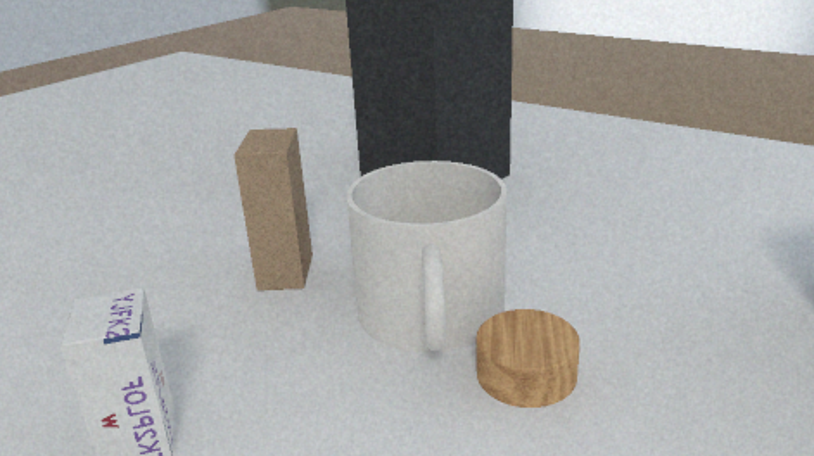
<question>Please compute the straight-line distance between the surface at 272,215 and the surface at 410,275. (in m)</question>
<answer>0.110</answer>
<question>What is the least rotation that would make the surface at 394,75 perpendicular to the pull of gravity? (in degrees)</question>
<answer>90</answer>
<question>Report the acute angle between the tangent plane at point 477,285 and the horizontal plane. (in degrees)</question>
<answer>90</answer>
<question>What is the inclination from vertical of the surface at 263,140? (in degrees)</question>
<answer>90</answer>
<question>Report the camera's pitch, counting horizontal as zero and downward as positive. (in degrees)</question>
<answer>27</answer>
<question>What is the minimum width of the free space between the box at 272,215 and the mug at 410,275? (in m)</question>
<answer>0.041</answer>
